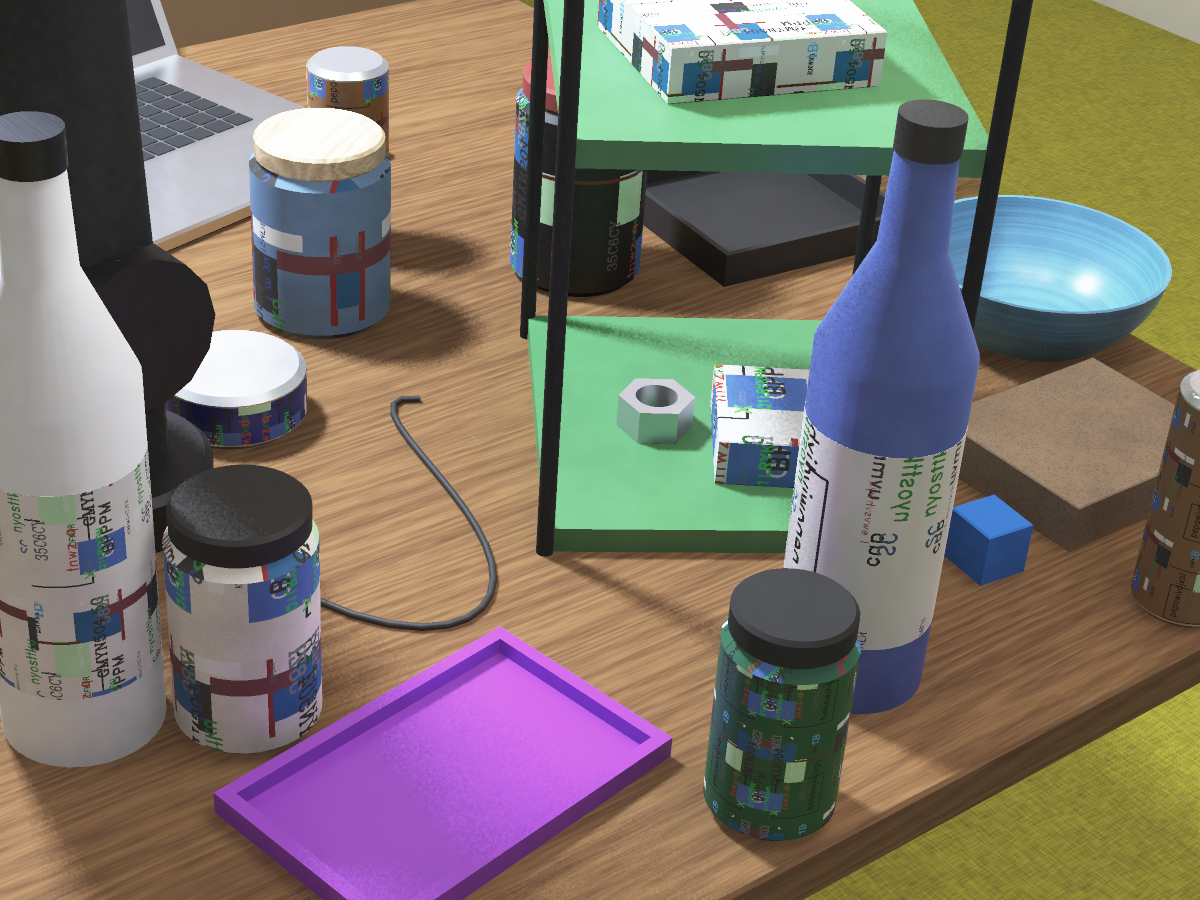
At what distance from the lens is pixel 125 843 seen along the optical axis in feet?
2.94

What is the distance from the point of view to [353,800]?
0.93 metres

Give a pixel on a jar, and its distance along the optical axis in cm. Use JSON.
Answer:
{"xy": [782, 704], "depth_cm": 87.2}

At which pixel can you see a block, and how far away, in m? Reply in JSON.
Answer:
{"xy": [988, 540], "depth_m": 1.081}

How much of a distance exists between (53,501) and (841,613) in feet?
1.11

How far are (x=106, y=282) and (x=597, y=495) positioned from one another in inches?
11.56

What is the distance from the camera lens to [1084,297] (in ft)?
4.46

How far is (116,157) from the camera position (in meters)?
0.98

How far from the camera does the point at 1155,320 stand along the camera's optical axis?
122.49 inches

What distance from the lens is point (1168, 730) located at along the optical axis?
228.8cm

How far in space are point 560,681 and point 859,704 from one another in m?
0.15

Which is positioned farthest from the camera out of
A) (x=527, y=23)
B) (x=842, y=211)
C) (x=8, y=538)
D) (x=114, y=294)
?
(x=527, y=23)

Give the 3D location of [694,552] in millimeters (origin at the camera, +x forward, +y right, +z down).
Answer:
(1109, 51, 56)

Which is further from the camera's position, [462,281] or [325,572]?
[462,281]

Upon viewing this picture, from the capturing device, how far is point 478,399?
123.0cm

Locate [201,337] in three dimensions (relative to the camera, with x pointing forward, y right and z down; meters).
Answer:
(1.044, -0.204, -0.058)

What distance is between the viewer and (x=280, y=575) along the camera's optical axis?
2.943ft

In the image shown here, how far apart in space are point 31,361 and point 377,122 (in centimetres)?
53.0

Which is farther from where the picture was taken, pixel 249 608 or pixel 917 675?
pixel 917 675
